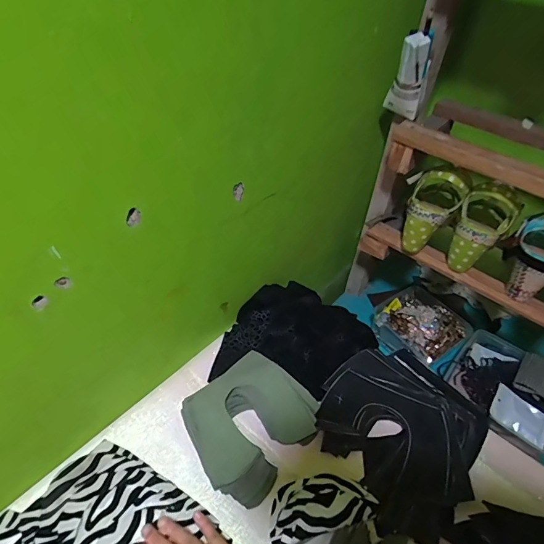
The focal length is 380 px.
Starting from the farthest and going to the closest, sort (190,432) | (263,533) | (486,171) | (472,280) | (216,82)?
(472,280) > (486,171) > (190,432) > (263,533) > (216,82)

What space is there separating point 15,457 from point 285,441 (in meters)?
0.334

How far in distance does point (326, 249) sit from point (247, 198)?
0.407 m

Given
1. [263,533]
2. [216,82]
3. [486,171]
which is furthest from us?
[486,171]

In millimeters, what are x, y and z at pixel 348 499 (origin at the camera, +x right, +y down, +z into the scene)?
(98, 289, 489)

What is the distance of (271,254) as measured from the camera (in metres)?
0.687

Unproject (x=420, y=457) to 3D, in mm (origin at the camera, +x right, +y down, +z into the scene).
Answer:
(202, 252, 522)

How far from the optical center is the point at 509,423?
667 mm

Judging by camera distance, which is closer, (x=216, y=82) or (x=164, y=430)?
(x=216, y=82)

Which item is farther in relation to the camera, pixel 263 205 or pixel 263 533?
pixel 263 205

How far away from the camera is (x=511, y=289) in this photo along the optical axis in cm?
61.7

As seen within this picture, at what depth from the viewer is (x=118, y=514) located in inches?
17.90

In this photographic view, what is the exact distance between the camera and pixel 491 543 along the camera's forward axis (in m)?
0.456

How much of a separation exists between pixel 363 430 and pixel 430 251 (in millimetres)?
332

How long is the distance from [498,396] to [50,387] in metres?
0.708

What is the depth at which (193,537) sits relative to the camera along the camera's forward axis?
422mm

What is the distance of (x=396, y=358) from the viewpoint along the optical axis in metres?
0.619

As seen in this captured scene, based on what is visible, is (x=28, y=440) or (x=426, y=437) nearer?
(x=28, y=440)

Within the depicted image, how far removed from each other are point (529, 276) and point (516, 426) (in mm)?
277

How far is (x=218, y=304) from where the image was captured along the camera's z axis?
0.602 metres

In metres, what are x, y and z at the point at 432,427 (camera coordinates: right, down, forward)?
(0.225, 0.218, 0.541)

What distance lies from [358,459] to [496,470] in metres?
0.194

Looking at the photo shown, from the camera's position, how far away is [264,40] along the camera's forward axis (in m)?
0.404
